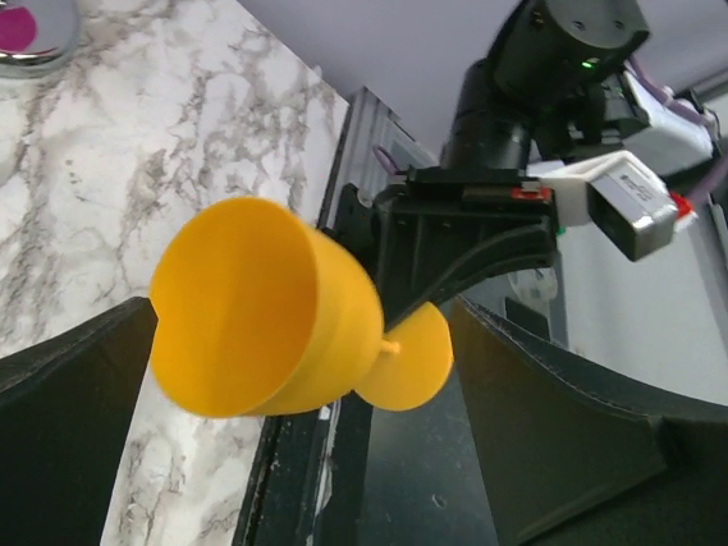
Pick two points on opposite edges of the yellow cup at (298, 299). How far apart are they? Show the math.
Physical size ≈ 7.6 cm
Edge pixels: (294, 216), (304, 410)
Size in pixels = sqrt((304 - 294)^2 + (410 - 216)^2) = 194 px
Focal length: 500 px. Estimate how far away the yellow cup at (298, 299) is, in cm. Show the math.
Depth = focal length * physical size / size in pixels = 500 * 7.6 / 194 = 19.6 cm
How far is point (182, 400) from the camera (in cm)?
17.8
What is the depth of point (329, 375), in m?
0.191
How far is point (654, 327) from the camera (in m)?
2.245
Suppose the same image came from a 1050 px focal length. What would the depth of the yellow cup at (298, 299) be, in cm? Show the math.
Depth = focal length * physical size / size in pixels = 1050 * 7.6 / 194 = 41.1 cm
